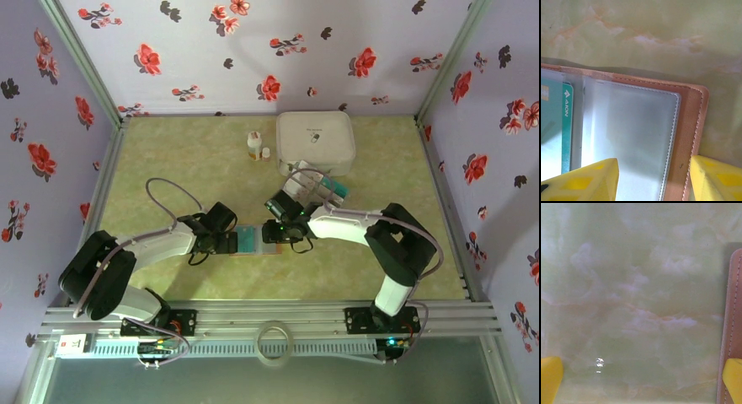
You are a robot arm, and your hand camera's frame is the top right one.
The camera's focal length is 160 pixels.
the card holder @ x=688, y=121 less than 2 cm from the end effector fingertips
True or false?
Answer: false
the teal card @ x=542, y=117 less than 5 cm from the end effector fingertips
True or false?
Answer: false
